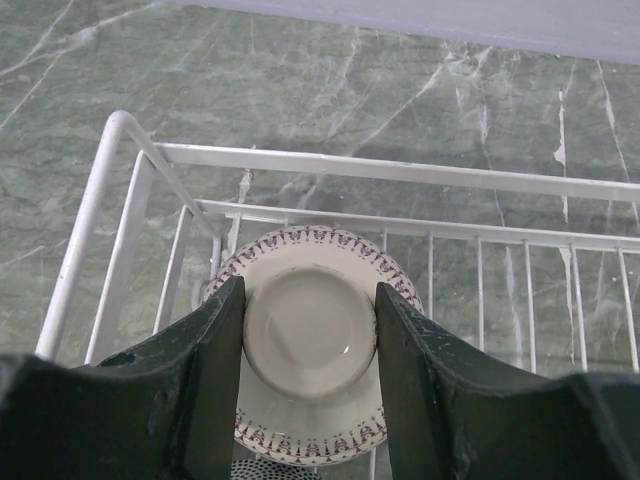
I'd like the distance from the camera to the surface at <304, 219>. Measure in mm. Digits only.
213
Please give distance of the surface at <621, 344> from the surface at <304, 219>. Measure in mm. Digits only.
216
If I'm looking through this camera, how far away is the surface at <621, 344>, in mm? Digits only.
245
